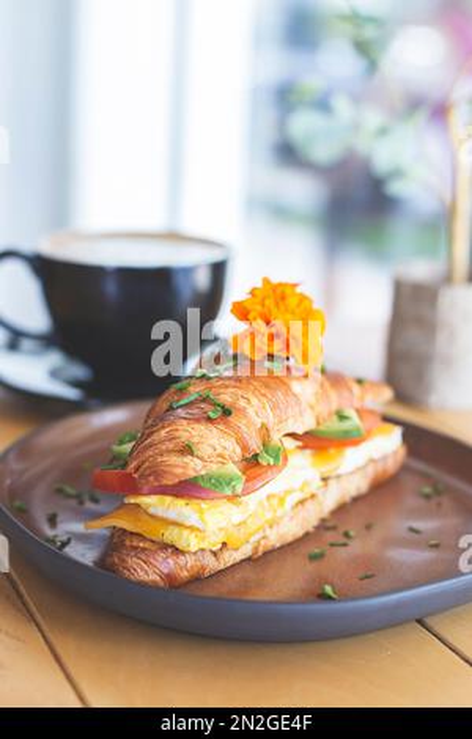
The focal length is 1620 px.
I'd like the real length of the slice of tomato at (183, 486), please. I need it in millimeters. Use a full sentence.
The overall length of the slice of tomato at (183, 486) works out to 83 millimeters.
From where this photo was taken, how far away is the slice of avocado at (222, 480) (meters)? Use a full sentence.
The slice of avocado at (222, 480) lies at roughly 0.703 meters from the camera.
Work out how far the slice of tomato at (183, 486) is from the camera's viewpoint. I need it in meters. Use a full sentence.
The camera sees the slice of tomato at (183, 486) at a depth of 0.702 meters.
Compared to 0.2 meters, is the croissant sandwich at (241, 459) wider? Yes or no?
No
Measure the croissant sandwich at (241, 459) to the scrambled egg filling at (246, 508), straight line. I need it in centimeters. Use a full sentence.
Measured point to point, the croissant sandwich at (241, 459) and the scrambled egg filling at (246, 508) are 2.2 centimeters apart.
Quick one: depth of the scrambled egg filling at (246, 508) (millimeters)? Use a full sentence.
The range from the camera to the scrambled egg filling at (246, 508) is 731 millimeters.
